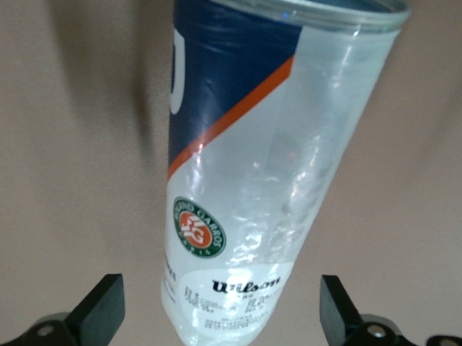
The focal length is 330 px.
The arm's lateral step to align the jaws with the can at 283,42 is 0.8 in to the right.
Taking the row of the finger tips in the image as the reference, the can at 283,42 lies above it.
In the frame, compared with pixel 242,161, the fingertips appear lower.
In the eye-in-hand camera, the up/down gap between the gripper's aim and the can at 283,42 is 4.0 in up.
